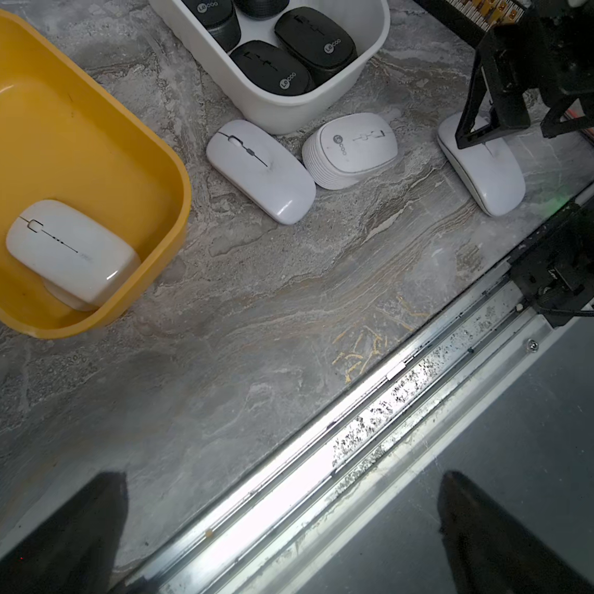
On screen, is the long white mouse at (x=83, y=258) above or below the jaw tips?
above
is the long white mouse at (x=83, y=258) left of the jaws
yep
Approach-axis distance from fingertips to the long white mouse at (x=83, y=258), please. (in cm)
19.9 centimetres
